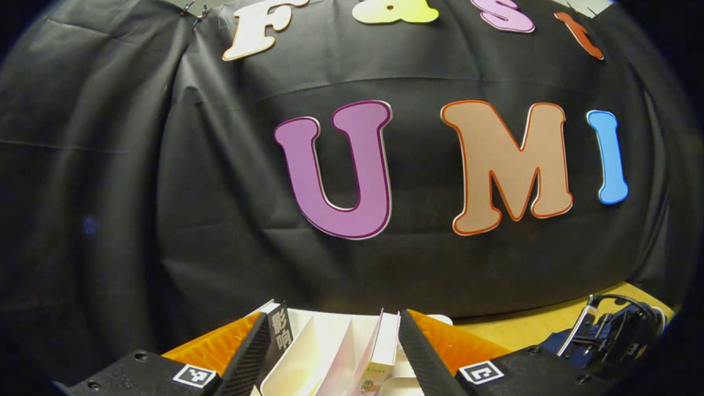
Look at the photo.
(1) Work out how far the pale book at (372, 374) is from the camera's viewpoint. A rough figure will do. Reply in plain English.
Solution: The depth is 23 cm.
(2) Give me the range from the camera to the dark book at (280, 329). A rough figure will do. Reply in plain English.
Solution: Around 37 cm.
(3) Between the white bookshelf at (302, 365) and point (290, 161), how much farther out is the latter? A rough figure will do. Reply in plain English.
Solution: Point (290, 161) is farther by 19 cm.
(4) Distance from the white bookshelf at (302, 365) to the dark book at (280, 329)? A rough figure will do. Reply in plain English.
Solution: Roughly 10 cm.
